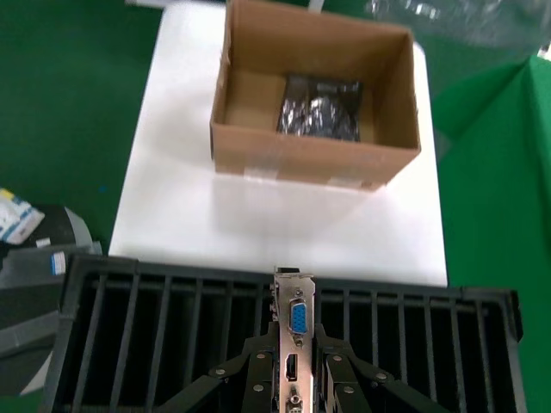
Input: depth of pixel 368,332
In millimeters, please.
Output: 454 millimeters
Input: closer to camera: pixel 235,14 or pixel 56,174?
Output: pixel 235,14
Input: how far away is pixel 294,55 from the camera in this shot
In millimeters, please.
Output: 641 millimeters
